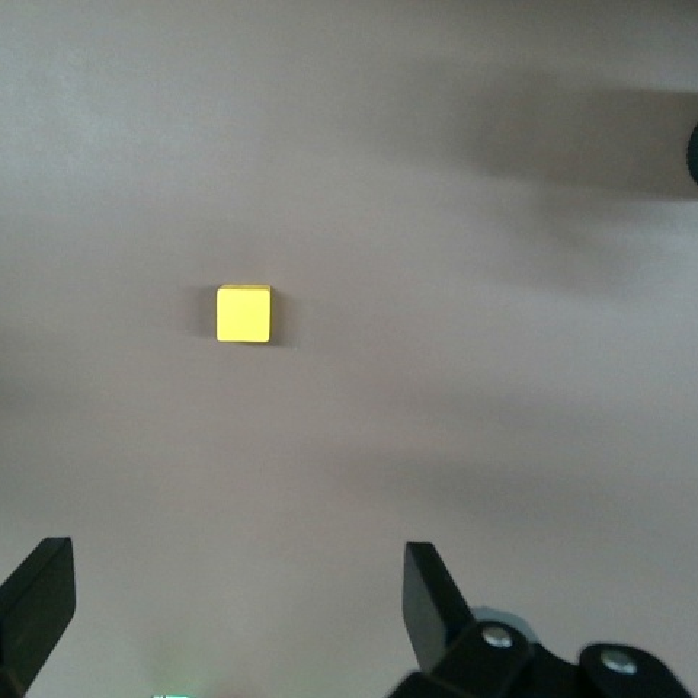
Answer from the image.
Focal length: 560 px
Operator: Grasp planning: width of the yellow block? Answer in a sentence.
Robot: Edge to edge, the yellow block spans 49 millimeters.
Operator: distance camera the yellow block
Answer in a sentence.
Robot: In camera coordinates, the yellow block has a depth of 528 millimeters.
